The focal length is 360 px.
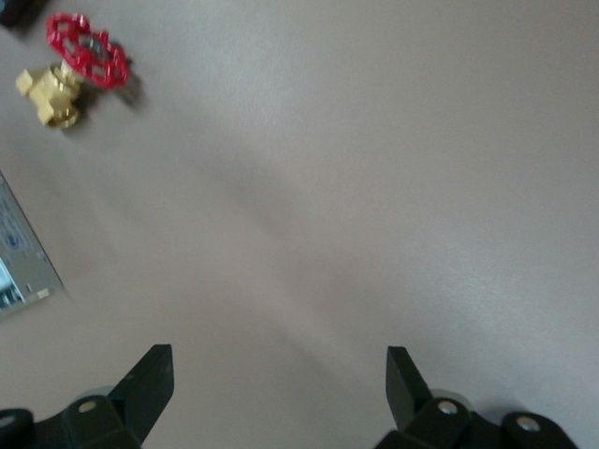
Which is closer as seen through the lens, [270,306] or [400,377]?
[400,377]

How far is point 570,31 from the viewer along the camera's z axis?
247 millimetres

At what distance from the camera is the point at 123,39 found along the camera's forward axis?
10.33 inches

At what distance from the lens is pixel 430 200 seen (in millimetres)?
269

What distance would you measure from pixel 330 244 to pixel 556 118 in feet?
0.605

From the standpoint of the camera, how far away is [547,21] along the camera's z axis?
0.811ft

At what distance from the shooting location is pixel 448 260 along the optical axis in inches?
10.82

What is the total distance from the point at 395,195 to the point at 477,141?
70mm

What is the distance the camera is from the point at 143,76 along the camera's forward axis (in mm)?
265

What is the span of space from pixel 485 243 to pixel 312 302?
139mm

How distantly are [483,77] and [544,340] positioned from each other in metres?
0.205

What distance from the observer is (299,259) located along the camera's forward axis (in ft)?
0.920

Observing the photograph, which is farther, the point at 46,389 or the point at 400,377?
the point at 46,389

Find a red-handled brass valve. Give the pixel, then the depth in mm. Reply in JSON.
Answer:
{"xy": [80, 60], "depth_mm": 223}

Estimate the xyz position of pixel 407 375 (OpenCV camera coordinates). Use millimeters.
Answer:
(37, 51, 125)

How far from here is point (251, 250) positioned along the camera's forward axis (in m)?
0.281

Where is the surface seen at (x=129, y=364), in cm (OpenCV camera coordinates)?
(-14.4, 11.4, 30.1)

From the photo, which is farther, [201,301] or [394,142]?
[201,301]
